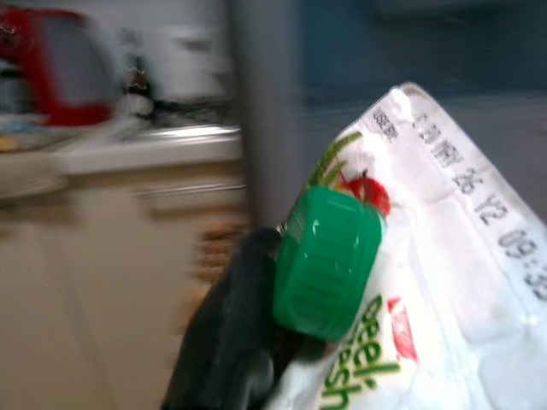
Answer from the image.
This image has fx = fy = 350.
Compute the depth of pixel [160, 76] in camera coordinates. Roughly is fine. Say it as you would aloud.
one thousand nine millimetres
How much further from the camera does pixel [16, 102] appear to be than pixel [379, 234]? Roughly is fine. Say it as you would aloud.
eight hundred forty-six millimetres
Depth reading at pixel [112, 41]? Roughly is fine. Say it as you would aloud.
nine hundred eighty-three millimetres
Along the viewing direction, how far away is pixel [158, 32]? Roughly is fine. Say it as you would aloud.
nine hundred eighty-seven millimetres
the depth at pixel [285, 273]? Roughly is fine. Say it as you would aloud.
sixty-two millimetres
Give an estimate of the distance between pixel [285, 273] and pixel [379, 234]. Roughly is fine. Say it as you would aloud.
eighteen millimetres
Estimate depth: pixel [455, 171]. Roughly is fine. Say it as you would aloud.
seventy-four millimetres
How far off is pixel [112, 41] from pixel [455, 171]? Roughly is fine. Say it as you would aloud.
one thousand one hundred forty millimetres
